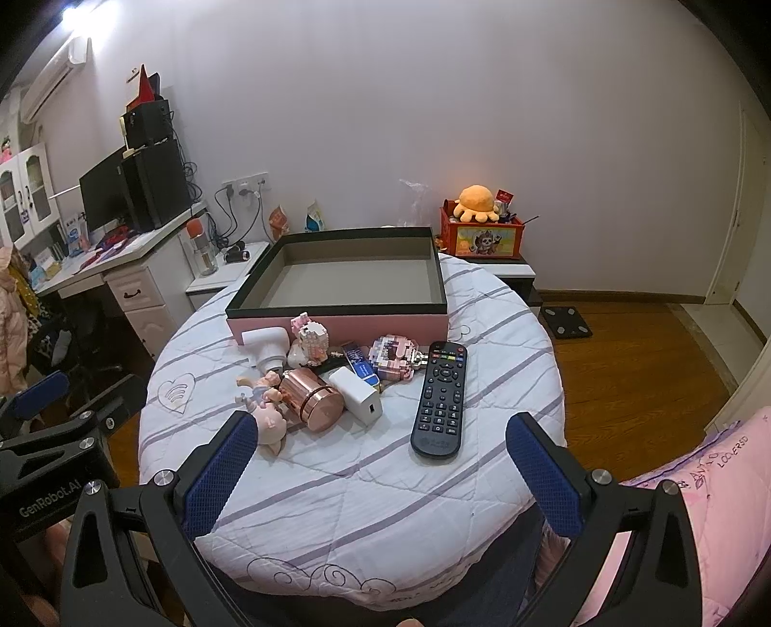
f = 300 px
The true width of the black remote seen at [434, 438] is 0.042 metres.
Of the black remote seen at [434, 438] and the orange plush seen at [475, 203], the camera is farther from the orange plush.
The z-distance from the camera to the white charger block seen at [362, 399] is 0.262 metres.
